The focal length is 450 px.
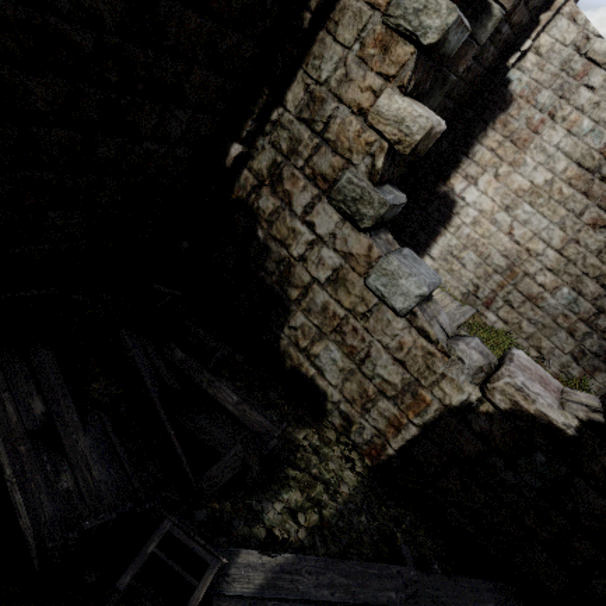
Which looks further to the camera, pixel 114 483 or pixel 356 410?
pixel 356 410

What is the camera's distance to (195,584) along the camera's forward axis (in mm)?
3227

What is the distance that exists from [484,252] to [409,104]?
31.5ft

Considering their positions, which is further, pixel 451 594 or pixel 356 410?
pixel 356 410

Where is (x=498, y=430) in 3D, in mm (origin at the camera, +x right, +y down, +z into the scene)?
(2220, 1455, 5295)

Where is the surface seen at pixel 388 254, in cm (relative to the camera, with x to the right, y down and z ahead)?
(102, -59, 552)

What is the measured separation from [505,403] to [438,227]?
387 inches

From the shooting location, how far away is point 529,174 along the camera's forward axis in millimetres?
12737

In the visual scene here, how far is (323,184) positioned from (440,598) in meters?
4.83

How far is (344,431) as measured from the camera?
6.29m

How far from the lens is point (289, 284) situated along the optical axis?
6220 millimetres

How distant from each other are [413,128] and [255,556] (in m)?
4.64

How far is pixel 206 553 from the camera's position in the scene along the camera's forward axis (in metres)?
3.45

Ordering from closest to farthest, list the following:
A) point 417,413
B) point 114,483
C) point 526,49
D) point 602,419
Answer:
1. point 114,483
2. point 602,419
3. point 417,413
4. point 526,49

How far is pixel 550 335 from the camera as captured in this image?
1331cm

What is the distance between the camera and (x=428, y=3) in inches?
186

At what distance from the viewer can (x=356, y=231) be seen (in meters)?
5.61

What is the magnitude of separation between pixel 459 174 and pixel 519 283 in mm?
3618

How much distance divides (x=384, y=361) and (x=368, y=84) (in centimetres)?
331

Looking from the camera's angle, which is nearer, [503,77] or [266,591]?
[266,591]

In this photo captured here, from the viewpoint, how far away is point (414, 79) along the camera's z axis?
5.25m

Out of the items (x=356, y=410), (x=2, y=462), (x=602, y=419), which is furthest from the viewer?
(x=356, y=410)

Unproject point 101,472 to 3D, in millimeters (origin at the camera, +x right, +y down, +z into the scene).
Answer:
(-1746, 1461, 3748)
